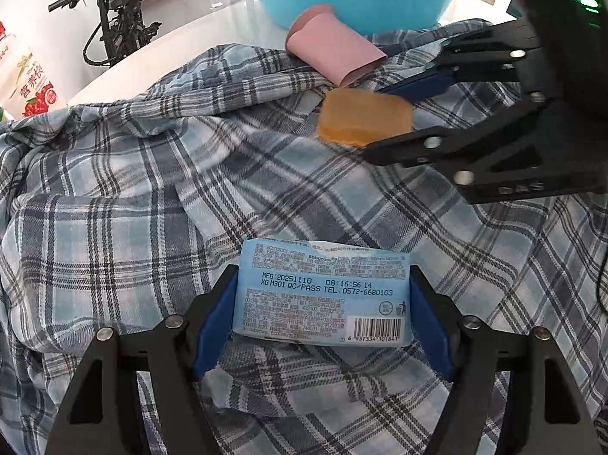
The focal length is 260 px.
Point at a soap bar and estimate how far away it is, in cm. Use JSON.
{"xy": [364, 118], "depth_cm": 16.0}
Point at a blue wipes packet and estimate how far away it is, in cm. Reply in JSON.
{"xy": [323, 291], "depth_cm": 9.9}
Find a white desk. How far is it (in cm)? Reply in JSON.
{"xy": [186, 39], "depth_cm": 26.4}
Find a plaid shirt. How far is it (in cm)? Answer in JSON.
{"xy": [122, 202], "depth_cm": 13.9}
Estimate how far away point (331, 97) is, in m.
0.169
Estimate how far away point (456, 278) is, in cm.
13.5
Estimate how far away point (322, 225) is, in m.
0.154
